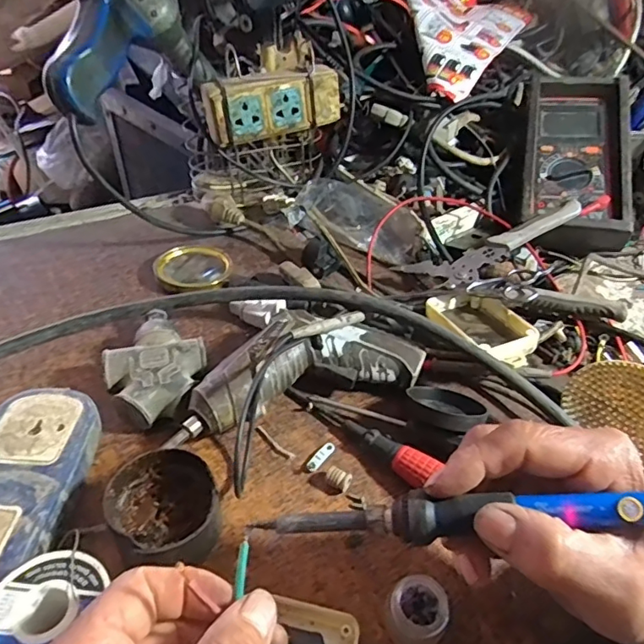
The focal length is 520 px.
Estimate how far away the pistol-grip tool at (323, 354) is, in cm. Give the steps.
Opposite edges: (188, 408), (423, 351)
Real span across the line of sight ≈ 17.3 cm
Span in the image = √((423 - 188)² + (408 - 351)²) = 242 px
Distance = focal length · real span / span in the image = 520 · 17.3 / 242 = 37.2 cm
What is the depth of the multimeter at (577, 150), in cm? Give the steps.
Opposite edges: (578, 78), (577, 256)
Real span across the line of sight ≈ 19.8 cm
Span in the image = √((578 - 577)² + (256 - 78)²) = 178 px
Distance = focal length · real span / span in the image = 520 · 19.8 / 178 = 57.8 cm
